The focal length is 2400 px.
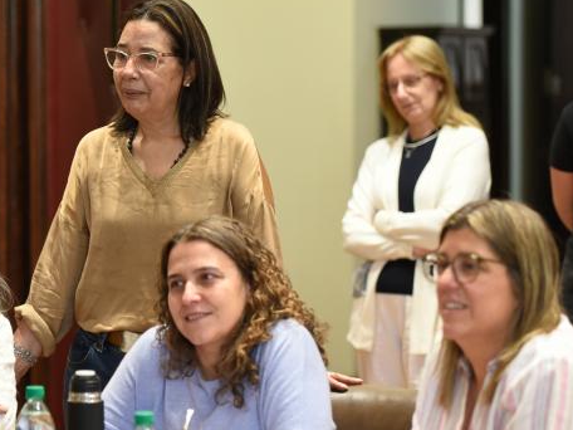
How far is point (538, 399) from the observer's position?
3.71 metres

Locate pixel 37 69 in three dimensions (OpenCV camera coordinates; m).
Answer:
(-0.82, -0.48, 7.87)

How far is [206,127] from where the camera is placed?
5.71 m

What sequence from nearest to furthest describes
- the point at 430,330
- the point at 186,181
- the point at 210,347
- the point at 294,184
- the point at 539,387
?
the point at 539,387
the point at 210,347
the point at 186,181
the point at 430,330
the point at 294,184

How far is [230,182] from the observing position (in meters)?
5.62

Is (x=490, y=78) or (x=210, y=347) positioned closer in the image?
(x=210, y=347)

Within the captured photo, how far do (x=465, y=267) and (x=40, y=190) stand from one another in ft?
13.9

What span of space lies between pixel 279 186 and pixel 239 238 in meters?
6.33

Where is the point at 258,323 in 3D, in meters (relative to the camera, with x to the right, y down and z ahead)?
(-0.05, 0.21, 4.65)

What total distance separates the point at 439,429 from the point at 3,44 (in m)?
4.10

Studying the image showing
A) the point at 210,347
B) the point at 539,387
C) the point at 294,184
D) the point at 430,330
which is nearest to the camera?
the point at 539,387

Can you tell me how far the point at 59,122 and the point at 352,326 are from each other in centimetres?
121

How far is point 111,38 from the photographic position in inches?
323

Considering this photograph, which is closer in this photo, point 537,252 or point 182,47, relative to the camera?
point 537,252

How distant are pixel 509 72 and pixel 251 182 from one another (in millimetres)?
8246

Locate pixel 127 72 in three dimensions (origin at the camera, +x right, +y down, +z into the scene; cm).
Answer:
(-37, -33, 557)

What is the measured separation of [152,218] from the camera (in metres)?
5.63

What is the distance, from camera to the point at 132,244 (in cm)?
565

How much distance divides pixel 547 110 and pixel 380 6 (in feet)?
11.0

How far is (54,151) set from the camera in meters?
7.96

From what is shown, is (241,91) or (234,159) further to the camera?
(241,91)

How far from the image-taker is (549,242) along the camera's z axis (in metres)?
3.87

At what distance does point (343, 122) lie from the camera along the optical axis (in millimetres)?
10699
